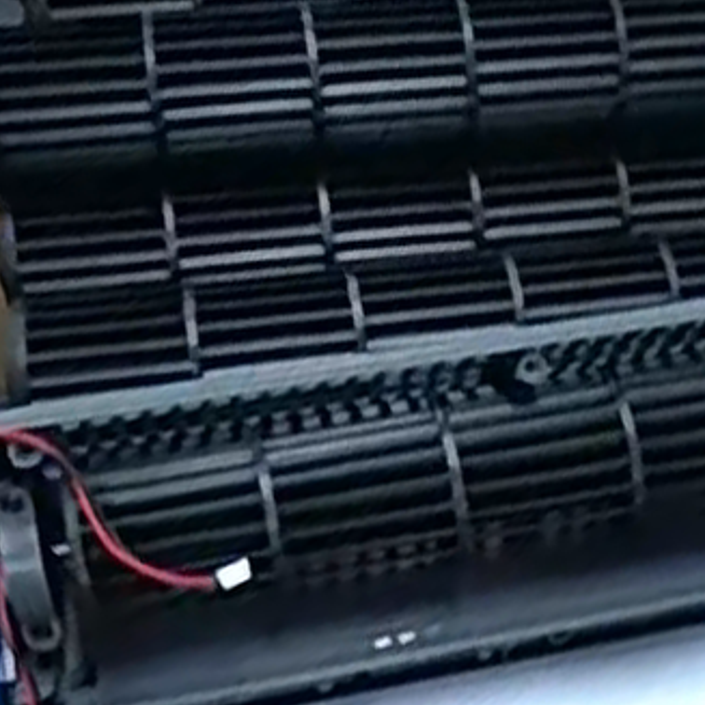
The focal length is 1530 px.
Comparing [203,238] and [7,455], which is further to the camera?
[203,238]

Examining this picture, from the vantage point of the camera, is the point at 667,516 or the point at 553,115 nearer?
the point at 667,516

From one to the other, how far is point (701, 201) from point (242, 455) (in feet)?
0.538

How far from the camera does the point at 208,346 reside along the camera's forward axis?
40.7 cm

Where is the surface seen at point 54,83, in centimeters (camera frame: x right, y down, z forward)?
(-7.8, -7.1, 41.4)

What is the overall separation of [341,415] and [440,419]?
2.5 cm

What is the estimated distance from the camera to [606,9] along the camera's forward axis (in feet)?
1.404

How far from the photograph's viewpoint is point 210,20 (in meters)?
0.436

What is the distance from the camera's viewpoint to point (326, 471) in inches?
14.29

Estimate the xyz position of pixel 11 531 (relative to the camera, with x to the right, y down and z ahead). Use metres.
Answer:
(-0.077, 0.041, 0.354)

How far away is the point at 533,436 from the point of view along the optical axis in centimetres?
36.3

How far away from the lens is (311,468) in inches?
14.25

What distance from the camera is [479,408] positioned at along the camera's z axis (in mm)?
365

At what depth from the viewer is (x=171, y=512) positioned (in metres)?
0.353

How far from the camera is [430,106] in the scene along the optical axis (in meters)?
0.431

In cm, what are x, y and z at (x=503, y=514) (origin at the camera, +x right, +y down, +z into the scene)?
(3.6, 3.9, 36.5)

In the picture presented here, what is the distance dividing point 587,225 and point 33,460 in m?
0.176

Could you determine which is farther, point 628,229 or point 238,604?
point 628,229

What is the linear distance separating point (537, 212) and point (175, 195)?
10.2 cm

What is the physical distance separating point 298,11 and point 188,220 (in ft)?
0.214

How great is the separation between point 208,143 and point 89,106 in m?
0.033
